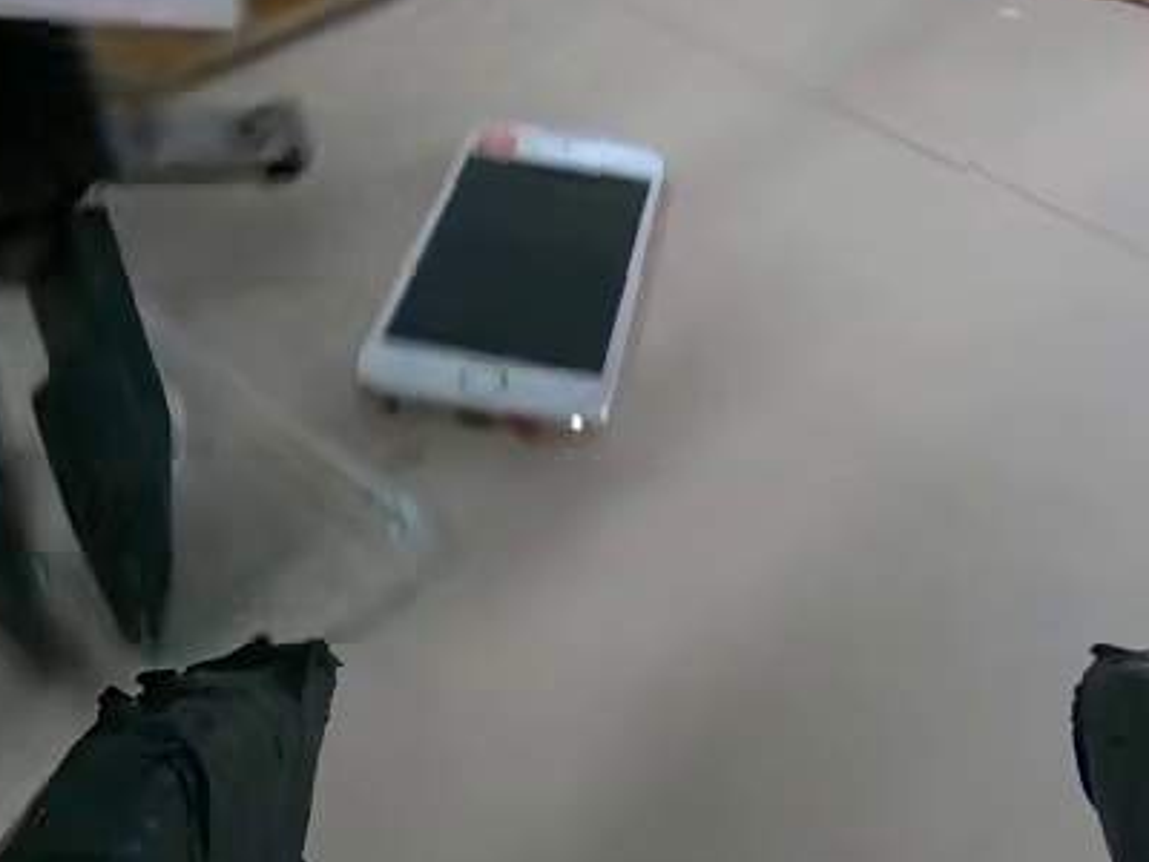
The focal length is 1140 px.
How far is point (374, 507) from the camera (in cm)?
21.8
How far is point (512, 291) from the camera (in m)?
0.257
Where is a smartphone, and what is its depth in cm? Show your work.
Position in the image: (524, 274)
Endpoints: (413, 252), (634, 301)
Span in the image = √((634 - 413)² + (301 - 252)²) = 226 px
Actual span ≈ 5.3 cm
Depth = focal length × actual span / span in the image = 1140 × 5.3 / 226 = 26.7 cm
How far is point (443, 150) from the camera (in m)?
0.299
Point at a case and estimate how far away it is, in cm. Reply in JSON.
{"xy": [297, 527], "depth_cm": 21.2}
